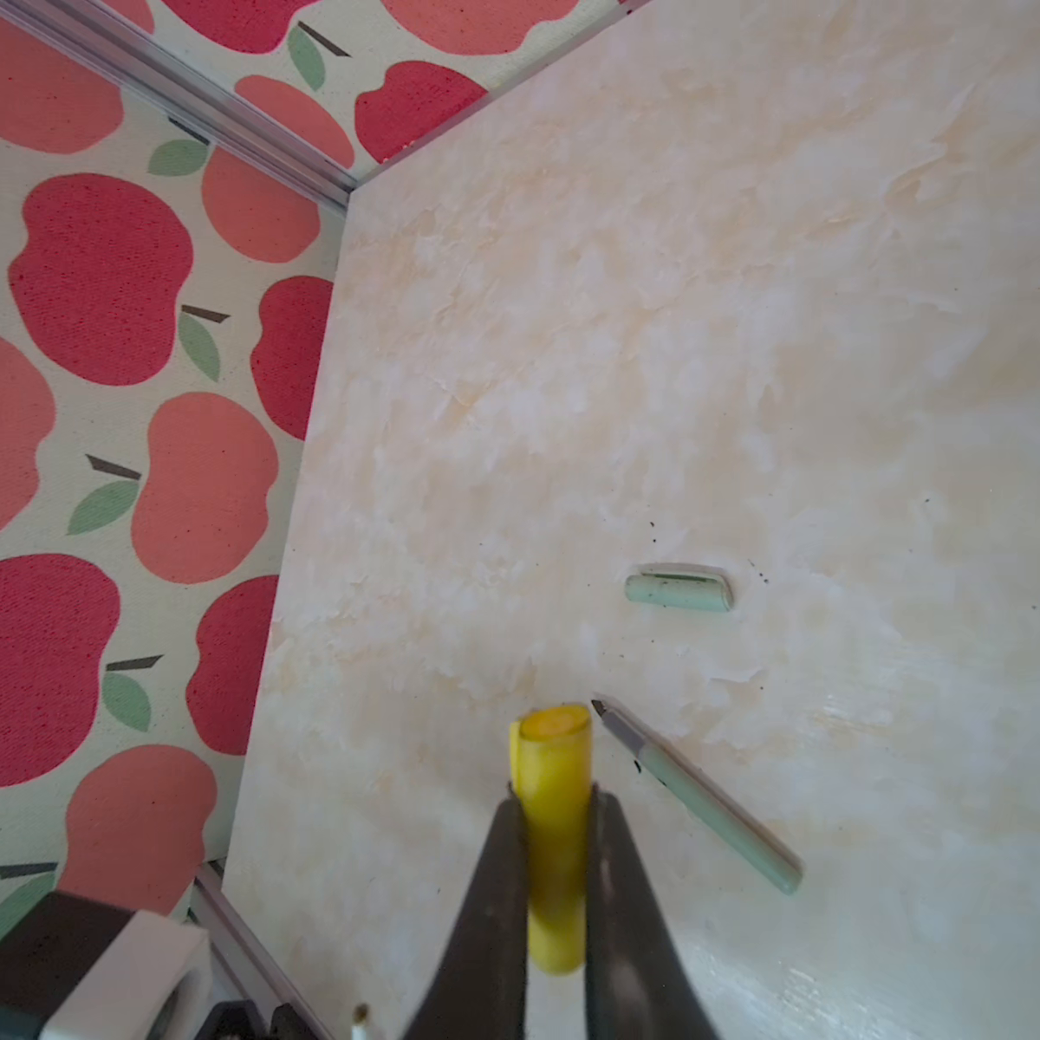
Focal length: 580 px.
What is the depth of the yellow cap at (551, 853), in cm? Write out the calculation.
Real size ≈ 4.2 cm
Opposite edges: (551, 707), (551, 975)
Size in pixels = 975 - 707 = 268 px
Distance = focal length × real size / size in pixels = 580 × 4.2 / 268 = 9.1 cm
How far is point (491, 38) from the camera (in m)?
0.497
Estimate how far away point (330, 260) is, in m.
0.725
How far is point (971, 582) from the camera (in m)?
0.224
